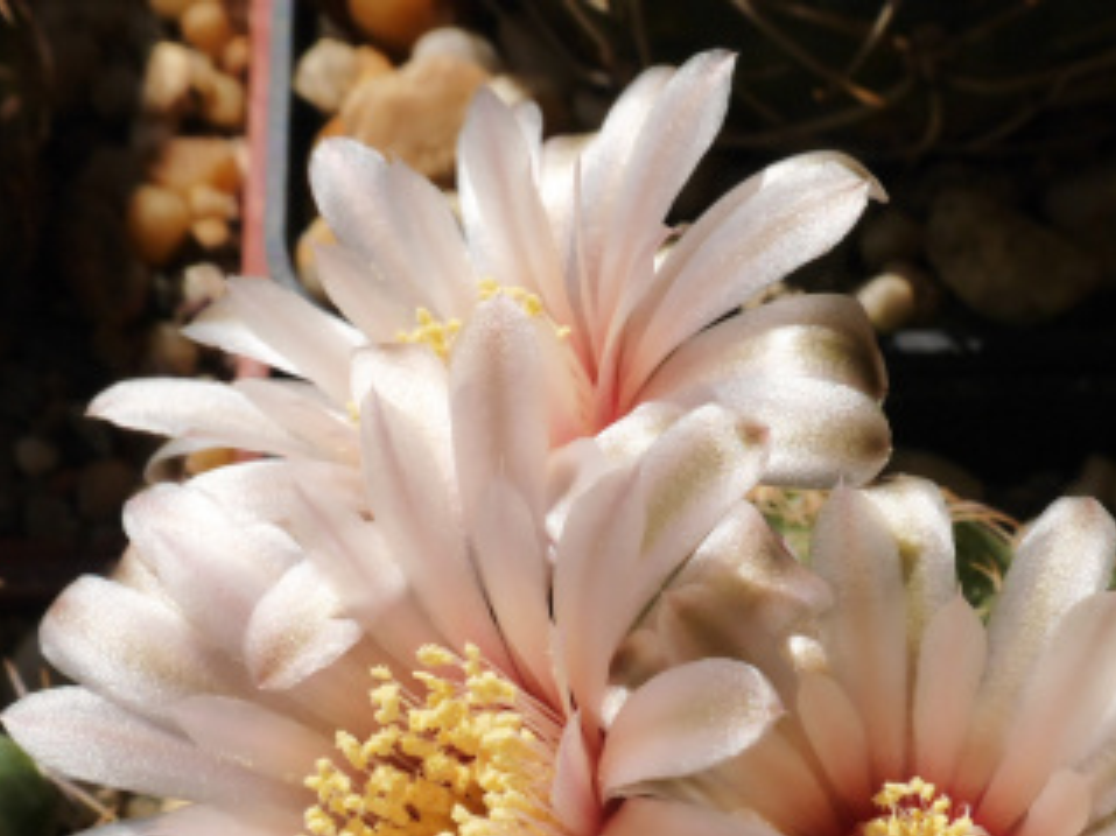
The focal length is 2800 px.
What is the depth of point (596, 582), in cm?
14.4
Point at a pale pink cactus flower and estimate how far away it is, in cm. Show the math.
Pixel: (564, 285)
Opposite edges: (96, 404), (851, 299)
Span in pixels = sqrt((851 - 96)**2 + (404 - 299)**2) = 762 px
Actual span ~ 4.4 cm
Distance from the camera = focal length * actual span / span in pixels = 2800 * 4.4 / 762 = 16.2 cm
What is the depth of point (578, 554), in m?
0.143
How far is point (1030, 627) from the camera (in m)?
0.152
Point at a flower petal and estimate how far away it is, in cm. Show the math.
Pixel: (865, 620)
Opposite edges: (841, 487), (890, 778)
Span in pixels = sqrt((890 - 841)**2 + (778 - 487)**2) = 295 px
Actual span ~ 1.6 cm
Distance from the camera = focal length * actual span / span in pixels = 2800 * 1.6 / 295 = 15.2 cm
